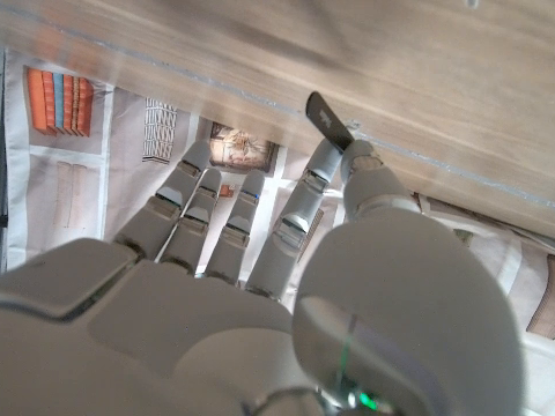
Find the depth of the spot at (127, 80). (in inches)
15.2
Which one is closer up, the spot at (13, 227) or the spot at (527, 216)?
spot at (527, 216)
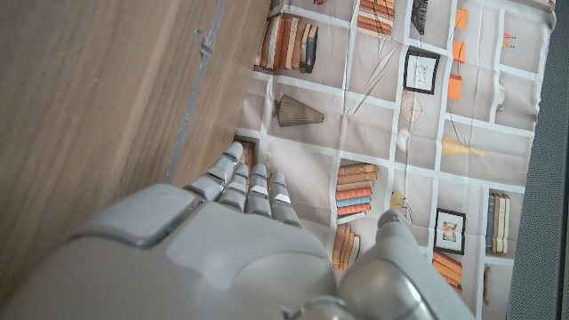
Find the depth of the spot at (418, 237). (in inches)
21.6
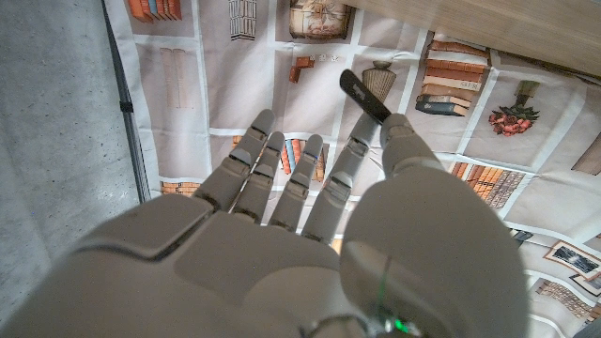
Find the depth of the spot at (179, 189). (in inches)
26.8
